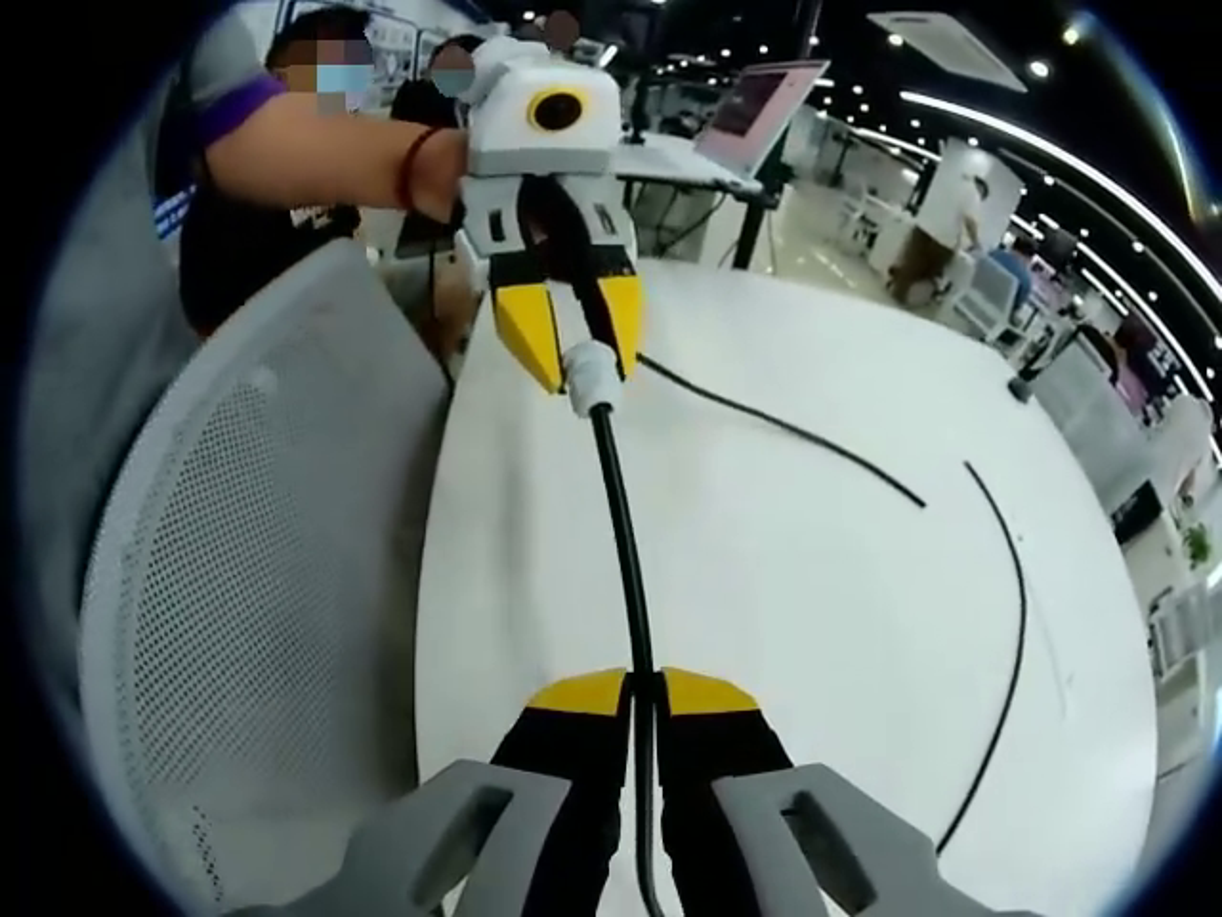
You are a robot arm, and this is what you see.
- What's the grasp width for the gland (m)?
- 0.019 m
